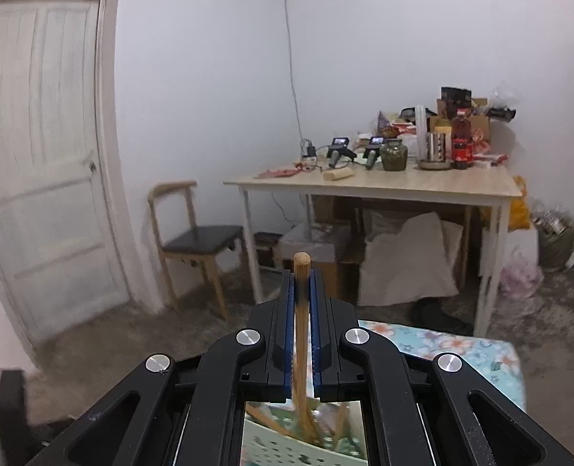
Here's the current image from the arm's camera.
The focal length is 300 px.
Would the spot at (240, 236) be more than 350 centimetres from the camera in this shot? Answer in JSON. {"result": false}
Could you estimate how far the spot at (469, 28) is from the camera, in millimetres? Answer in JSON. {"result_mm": 1384}
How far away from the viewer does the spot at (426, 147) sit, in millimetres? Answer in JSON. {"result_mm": 1187}
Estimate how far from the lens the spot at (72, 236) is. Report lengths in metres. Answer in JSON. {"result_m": 1.354}
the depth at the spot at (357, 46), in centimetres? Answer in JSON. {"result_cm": 192.2}
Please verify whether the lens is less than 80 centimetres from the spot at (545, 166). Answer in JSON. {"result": false}
